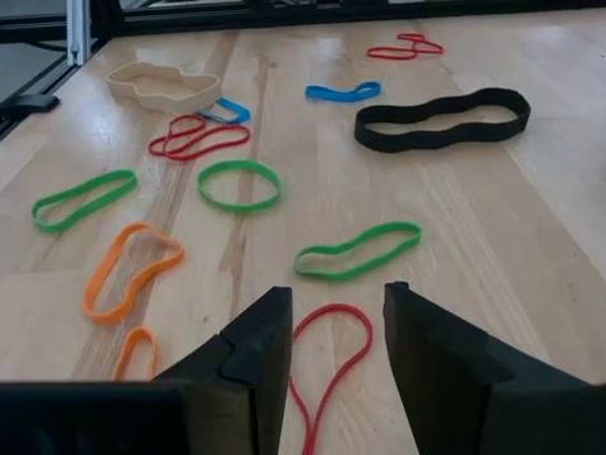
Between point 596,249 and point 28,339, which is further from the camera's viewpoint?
point 596,249

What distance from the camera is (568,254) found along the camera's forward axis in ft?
0.750

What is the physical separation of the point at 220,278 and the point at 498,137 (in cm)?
23.8

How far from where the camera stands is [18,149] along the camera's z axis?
345mm

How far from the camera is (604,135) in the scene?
0.319m

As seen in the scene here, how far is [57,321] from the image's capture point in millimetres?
208

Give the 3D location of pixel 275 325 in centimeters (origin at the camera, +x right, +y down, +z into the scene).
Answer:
(-0.5, 1.9, 8.0)

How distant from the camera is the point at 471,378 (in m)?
0.061

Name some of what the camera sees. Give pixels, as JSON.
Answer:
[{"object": "red band", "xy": [327, 348]}]

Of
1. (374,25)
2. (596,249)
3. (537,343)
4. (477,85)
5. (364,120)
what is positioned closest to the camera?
(537,343)

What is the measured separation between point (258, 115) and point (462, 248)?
22.0 cm

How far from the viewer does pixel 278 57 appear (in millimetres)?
481

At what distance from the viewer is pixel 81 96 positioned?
42.2 centimetres

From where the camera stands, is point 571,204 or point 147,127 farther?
point 147,127

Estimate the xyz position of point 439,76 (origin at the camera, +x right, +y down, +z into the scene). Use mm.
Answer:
(139, -154, 418)

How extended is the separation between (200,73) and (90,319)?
0.936 ft

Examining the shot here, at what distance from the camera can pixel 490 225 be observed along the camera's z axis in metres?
0.248

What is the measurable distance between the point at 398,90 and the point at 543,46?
21.1 cm
